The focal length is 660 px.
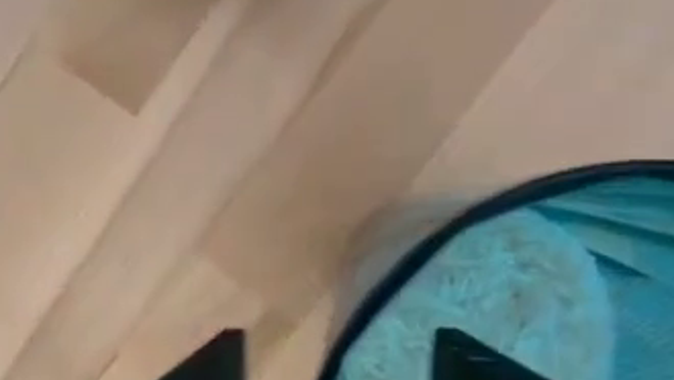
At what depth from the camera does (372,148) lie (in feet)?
0.813

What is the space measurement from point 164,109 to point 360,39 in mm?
76

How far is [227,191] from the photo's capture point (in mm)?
246

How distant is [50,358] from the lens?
0.246 meters

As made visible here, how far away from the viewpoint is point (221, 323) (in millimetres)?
249

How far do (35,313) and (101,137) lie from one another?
7.3 cm

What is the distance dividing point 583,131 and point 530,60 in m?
0.032

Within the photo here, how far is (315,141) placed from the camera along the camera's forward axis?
0.247 metres

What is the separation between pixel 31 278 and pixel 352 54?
149 mm

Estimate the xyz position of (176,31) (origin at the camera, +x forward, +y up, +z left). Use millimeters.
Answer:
(242, 58, 59)

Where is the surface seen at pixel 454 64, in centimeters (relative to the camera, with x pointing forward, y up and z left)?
(24.7, 4.5, -4.1)

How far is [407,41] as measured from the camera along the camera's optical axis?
0.246 meters

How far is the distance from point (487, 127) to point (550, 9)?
47 millimetres

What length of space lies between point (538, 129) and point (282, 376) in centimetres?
13.2

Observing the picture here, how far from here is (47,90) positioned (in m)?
0.241

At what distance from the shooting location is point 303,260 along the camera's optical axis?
0.816 ft

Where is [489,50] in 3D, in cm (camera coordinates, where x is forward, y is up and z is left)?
(24.8, 5.0, -5.4)

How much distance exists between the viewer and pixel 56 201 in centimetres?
24.3
